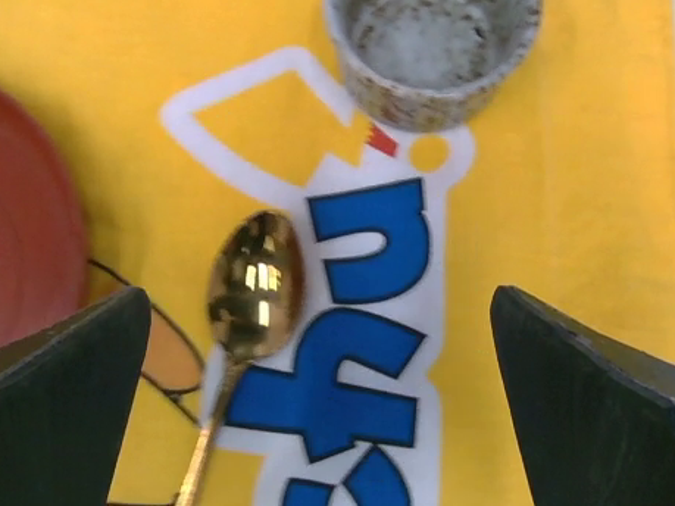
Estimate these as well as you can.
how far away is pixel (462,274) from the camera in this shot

Pixel (462,274) is at a depth of 20.6 cm.

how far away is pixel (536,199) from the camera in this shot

Pixel (536,199) is at a depth of 21.0 cm.

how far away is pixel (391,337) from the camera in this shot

Pixel (391,337) is at a depth of 20.3 cm.

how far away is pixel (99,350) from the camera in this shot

Pixel (99,350) is at a depth of 11.8 cm.

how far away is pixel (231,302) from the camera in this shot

Pixel (231,302) is at a depth of 18.8 cm.

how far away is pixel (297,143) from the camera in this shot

Pixel (297,143) is at a depth of 21.9 cm.

